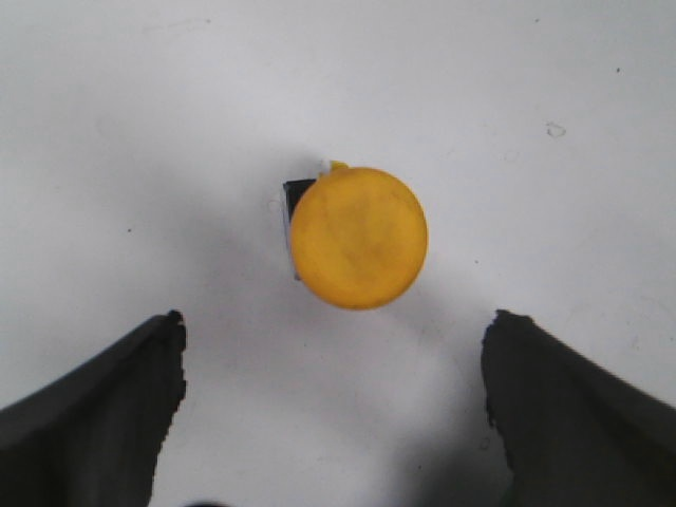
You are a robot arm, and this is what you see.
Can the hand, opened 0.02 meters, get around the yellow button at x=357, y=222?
No
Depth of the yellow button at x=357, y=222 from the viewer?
0.139 meters
